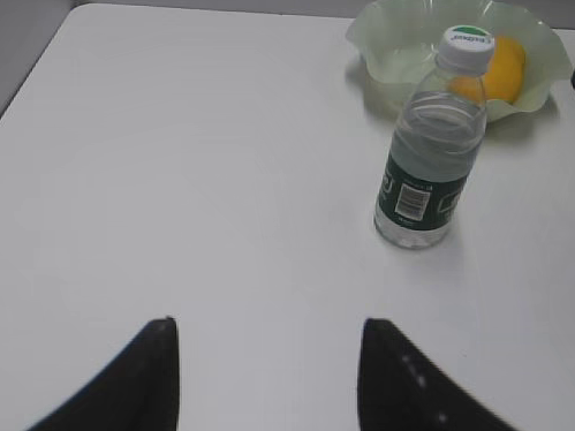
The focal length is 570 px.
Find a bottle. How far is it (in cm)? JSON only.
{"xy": [440, 128], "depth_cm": 37.2}
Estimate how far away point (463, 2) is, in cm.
63.0
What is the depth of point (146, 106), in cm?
57.3
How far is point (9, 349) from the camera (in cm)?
38.7
